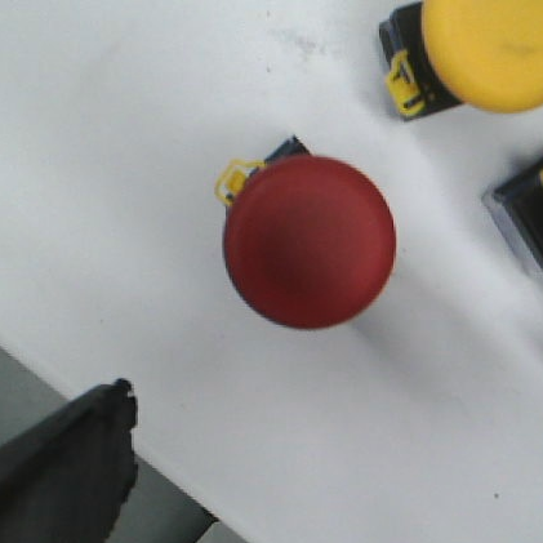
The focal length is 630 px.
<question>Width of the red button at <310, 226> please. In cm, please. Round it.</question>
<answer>4 centimeters</answer>
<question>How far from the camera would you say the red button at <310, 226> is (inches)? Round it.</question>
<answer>5 inches</answer>
